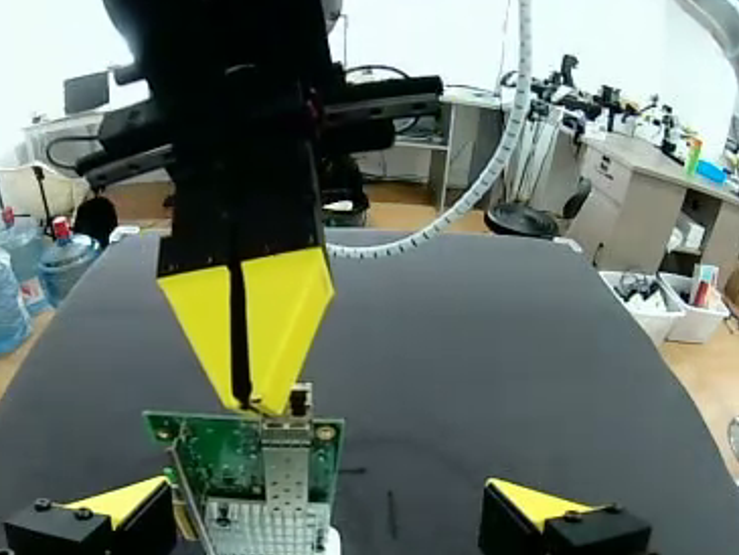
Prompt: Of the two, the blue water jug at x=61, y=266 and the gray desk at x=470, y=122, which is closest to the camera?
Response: The blue water jug

